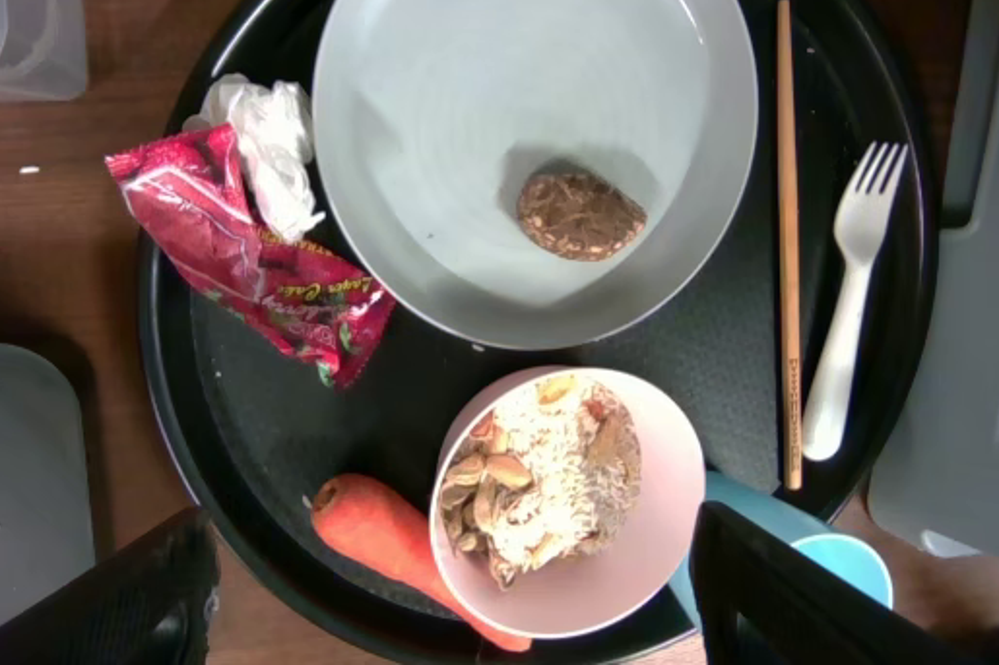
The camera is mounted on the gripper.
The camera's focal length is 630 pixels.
Someone directly behind the camera, looking where it looks, wants to face the white tissue wad. Should they turn left or right? Answer: left
If this image is rotated 90 degrees counterclockwise, would the white tissue wad end up below or above the gripper? Answer: below
